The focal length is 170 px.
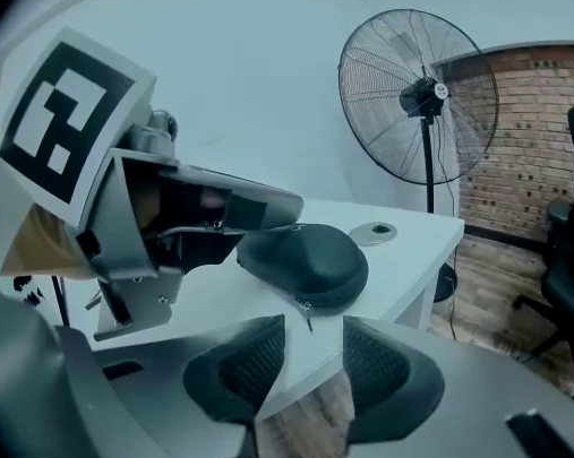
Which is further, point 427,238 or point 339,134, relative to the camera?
point 339,134

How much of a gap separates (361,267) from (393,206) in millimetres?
1043

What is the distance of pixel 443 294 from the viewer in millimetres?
728

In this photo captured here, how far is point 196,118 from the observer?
51.5 centimetres

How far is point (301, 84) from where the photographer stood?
0.61 metres

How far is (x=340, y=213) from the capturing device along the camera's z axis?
0.30 meters

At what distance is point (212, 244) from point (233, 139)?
0.57m

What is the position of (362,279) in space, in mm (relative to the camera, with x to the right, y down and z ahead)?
(62, 42, 129)

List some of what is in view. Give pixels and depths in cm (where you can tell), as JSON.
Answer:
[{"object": "black oval zipped glasses case", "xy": [306, 259]}, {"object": "tall black pedestal fan", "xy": [418, 95], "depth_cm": 46.5}]

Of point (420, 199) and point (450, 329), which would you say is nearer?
point (450, 329)

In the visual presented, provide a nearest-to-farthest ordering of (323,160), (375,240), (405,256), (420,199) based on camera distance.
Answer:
1. (405,256)
2. (375,240)
3. (323,160)
4. (420,199)

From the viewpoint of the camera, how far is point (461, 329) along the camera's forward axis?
562 mm

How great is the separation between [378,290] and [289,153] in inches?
25.25

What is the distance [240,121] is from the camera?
1.871ft

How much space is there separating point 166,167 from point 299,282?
117 millimetres

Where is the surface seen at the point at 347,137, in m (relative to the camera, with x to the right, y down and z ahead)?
(0.278, -0.449, 0.742)

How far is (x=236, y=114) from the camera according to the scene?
1.834ft

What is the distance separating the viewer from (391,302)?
0.387 ft
